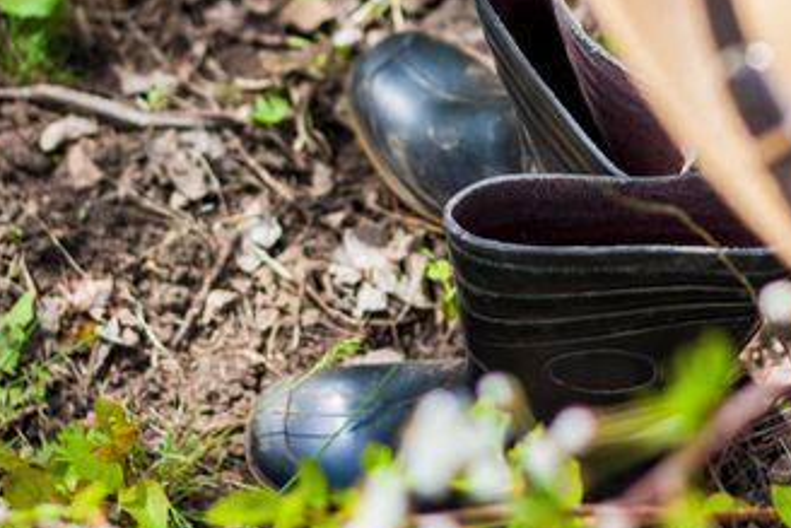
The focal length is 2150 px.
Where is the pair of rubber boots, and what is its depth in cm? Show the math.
Pixel: (524, 223)
Edge pixels: (350, 483), (601, 49)
Size in pixels = √((601 − 350)² + (483 − 49)²) = 501 px
Physical size ≈ 27.1 cm
Depth = focal length × physical size / size in pixels = 2150 × 27.1 / 501 = 116.3 cm
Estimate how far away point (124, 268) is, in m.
1.316
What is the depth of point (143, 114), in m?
1.372
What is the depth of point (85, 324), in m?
1.288
